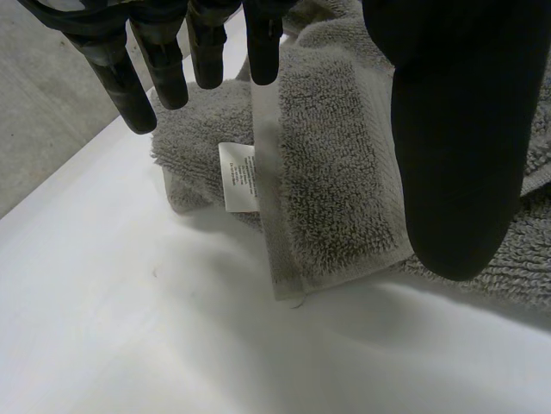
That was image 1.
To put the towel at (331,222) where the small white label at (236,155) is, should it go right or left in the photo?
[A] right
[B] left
[B] left
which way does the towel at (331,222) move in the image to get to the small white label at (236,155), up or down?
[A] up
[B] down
[A] up
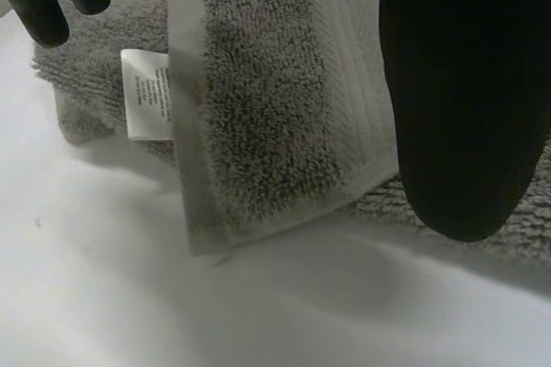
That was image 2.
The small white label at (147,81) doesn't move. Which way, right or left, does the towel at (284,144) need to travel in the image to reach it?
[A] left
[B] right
[A] left
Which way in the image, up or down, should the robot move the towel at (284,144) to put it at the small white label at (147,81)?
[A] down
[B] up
[B] up
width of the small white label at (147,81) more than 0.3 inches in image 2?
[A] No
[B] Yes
[B] Yes
